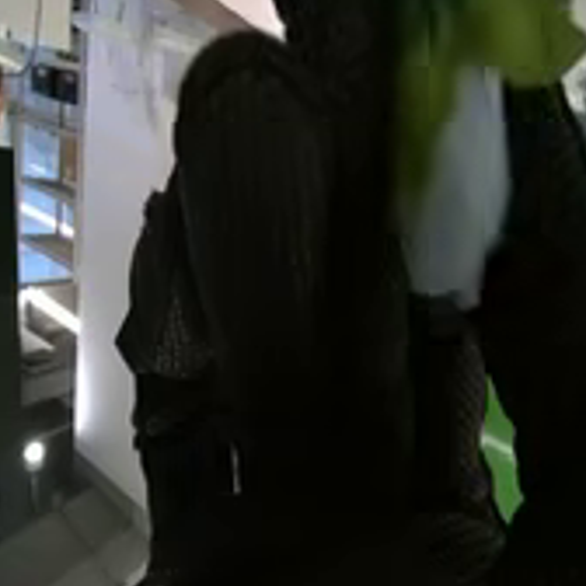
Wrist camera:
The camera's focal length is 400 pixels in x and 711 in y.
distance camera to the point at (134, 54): 9.8 feet
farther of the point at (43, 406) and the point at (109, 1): the point at (43, 406)
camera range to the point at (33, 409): 13.4 feet
